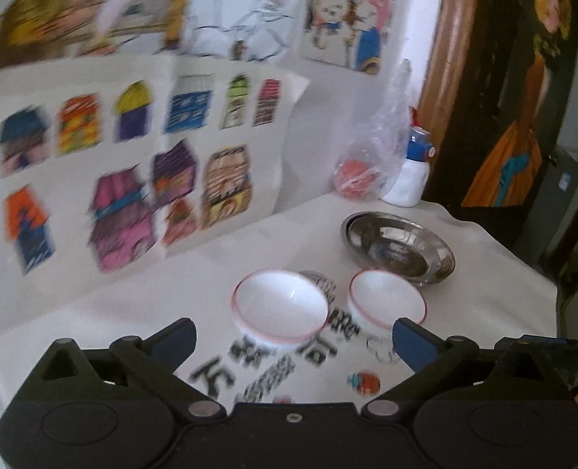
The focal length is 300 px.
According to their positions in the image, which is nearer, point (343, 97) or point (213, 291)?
point (213, 291)

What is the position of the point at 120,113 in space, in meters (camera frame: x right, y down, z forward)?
(-0.150, -0.109, 0.226)

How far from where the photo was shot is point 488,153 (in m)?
0.795

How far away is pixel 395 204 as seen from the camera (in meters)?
0.573

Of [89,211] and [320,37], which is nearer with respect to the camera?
[89,211]

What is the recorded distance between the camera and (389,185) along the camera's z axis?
55.1 cm

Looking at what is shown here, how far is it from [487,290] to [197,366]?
1.348ft

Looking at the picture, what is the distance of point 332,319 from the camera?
310mm

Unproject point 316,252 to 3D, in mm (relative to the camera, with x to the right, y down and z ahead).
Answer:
(37, 23, 408)

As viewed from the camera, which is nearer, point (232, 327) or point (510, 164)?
point (232, 327)

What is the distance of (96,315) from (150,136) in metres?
0.184

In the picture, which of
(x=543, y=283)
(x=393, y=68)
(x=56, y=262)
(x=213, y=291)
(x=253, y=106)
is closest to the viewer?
(x=56, y=262)

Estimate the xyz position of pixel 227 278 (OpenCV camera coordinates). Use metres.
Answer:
(-0.069, 0.050, 0.337)

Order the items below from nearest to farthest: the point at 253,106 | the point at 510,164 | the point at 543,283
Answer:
the point at 253,106 < the point at 543,283 < the point at 510,164

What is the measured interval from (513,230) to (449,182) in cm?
79.8

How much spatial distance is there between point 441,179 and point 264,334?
2.304 ft

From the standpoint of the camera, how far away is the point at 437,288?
37.8cm

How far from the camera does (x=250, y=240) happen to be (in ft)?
1.332

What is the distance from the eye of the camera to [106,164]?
0.239m

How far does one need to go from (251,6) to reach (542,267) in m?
2.513

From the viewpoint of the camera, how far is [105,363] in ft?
0.258

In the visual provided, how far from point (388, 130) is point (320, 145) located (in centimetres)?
11.8

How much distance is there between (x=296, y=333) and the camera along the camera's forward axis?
0.864 feet
